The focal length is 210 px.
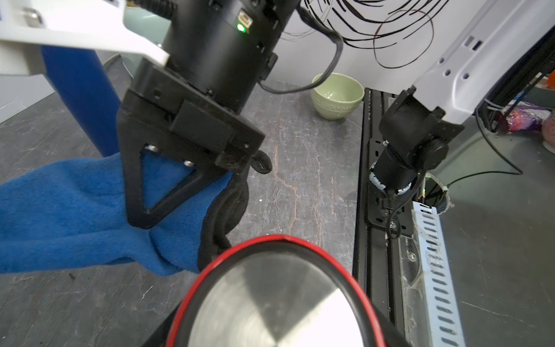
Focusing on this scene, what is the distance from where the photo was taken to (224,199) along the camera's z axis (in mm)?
139

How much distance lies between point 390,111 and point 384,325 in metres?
0.301

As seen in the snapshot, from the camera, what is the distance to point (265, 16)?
11.5 centimetres

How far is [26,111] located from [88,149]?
0.659 ft

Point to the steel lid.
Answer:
(277, 309)

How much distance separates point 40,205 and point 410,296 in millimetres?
373

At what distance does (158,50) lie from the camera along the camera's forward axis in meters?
0.102

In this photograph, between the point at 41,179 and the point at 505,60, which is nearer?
the point at 41,179

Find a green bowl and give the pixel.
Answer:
(338, 96)

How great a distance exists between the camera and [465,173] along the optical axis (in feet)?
1.409

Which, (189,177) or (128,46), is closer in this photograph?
(128,46)

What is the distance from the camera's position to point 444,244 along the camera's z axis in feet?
1.077

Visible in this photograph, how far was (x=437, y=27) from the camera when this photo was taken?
1.568 feet

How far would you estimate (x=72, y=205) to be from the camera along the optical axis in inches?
4.76

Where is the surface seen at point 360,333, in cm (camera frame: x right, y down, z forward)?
(2.5, 4.6, 6.4)

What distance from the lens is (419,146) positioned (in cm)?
28.6

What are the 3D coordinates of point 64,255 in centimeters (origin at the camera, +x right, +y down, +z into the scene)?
(-11.1, 4.0, 10.7)

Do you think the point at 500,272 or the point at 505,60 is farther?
the point at 500,272

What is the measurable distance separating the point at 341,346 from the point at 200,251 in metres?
0.096
